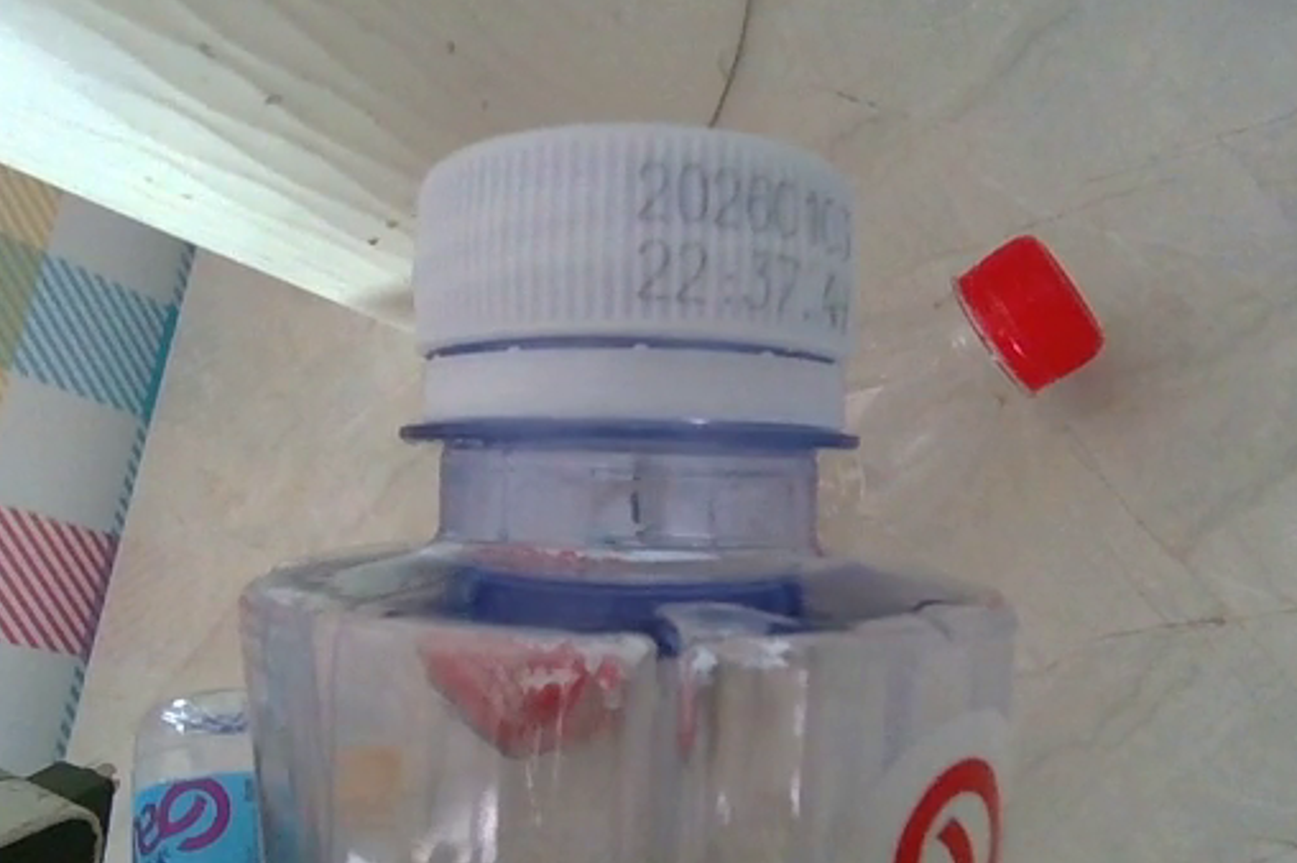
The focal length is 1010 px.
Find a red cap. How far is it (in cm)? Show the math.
Position in the image: (1030, 307)
Edges: (989, 257), (1070, 371)
Size in the image = √((1070 - 989)² + (371 - 257)²) = 140 px
Real size ≈ 3.1 cm
Depth = focal length × real size / size in the image = 1010 × 3.1 / 140 = 22.4 cm
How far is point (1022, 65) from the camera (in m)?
0.278
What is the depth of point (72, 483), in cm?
68.5
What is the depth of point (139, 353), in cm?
72.0
